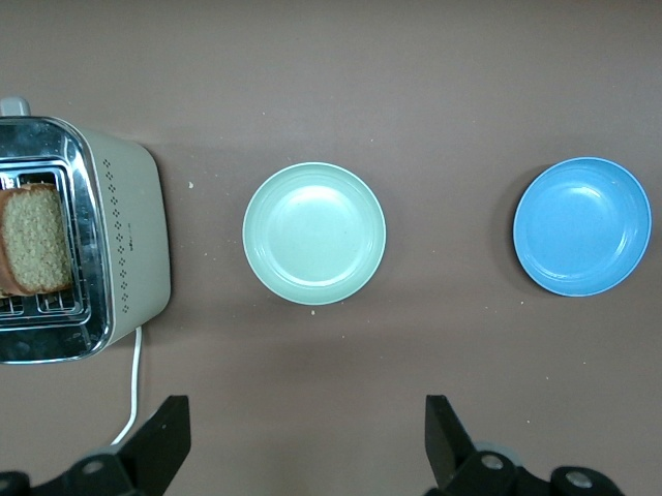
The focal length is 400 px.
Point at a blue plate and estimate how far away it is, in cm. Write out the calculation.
Position in the image: (581, 226)
Edge pixels: (582, 157), (582, 296)
Apparent span = 296 − 157 = 139 px
Actual span ≈ 19.6 cm
Depth = focal length × actual span / apparent span = 400 × 19.6 / 139 = 56.4 cm
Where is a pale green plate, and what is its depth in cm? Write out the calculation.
Position in the image: (312, 233)
Edge pixels: (242, 234), (386, 234)
Apparent span = 386 − 242 = 144 px
Actual span ≈ 19.9 cm
Depth = focal length × actual span / apparent span = 400 × 19.9 / 144 = 55.3 cm
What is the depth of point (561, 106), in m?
0.56
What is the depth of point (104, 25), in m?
0.54
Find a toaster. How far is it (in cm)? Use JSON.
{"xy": [129, 243], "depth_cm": 44.9}
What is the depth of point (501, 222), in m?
0.58
